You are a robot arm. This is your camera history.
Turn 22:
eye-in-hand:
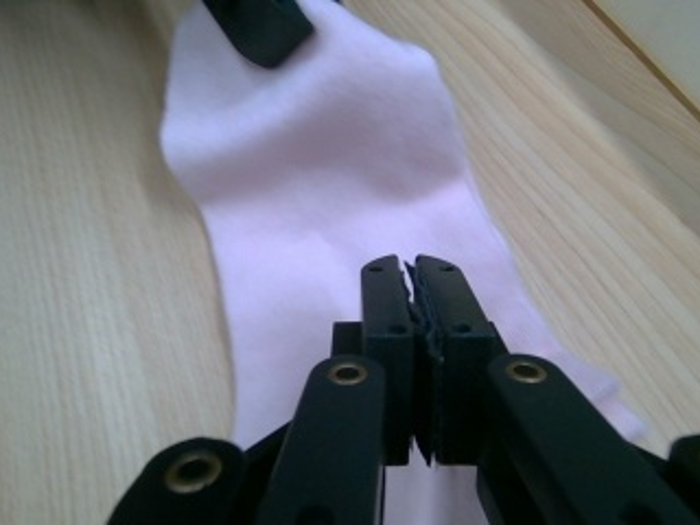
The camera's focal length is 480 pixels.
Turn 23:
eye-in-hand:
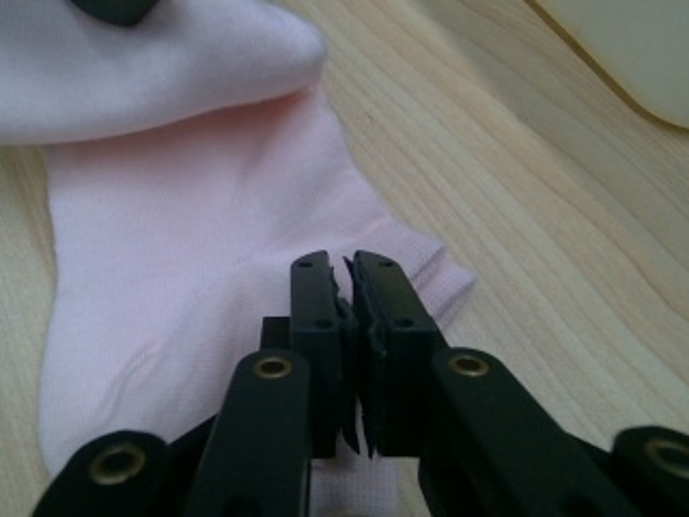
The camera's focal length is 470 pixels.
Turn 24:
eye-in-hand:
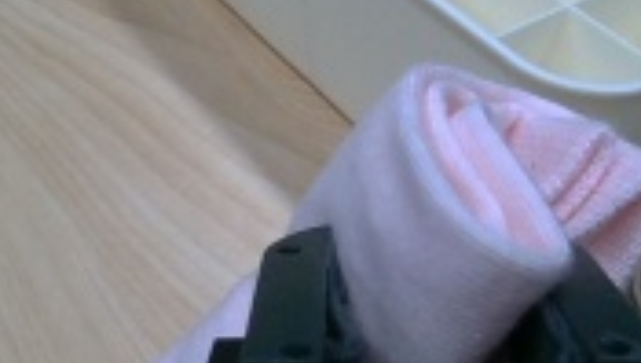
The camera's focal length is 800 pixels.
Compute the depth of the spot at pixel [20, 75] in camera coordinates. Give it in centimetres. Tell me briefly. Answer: Its depth is about 30.4 centimetres.
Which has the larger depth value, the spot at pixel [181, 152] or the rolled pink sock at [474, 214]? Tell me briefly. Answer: The spot at pixel [181, 152].
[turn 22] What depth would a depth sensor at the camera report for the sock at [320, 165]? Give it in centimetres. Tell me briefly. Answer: 12.7 centimetres or so.
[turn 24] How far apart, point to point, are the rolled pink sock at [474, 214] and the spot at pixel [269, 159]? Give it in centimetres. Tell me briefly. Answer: About 19.6 centimetres, straight-line.
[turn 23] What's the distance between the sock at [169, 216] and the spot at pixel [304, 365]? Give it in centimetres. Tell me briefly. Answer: That's roughly 5.8 centimetres.
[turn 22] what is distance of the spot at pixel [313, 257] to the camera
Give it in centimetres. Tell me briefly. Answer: The camera is 13.0 centimetres from the spot at pixel [313, 257].
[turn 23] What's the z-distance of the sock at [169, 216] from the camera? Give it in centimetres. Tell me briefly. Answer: Approximately 10.5 centimetres.
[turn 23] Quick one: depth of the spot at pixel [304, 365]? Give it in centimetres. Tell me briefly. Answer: Roughly 6.6 centimetres from the viewpoint.
